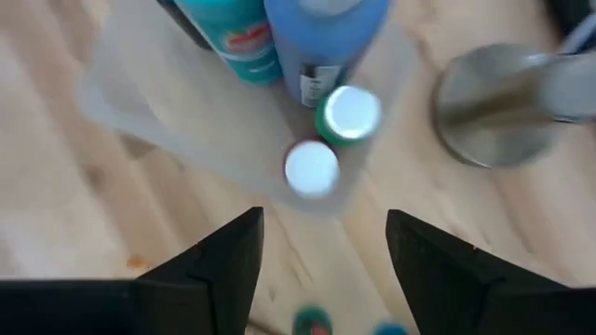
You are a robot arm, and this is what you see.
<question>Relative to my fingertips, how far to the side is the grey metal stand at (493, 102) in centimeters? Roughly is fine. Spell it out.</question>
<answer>right twelve centimetres</answer>
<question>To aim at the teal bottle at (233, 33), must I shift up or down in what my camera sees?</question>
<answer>up</answer>
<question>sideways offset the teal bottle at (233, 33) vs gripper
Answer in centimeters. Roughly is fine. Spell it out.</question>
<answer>left four centimetres</answer>
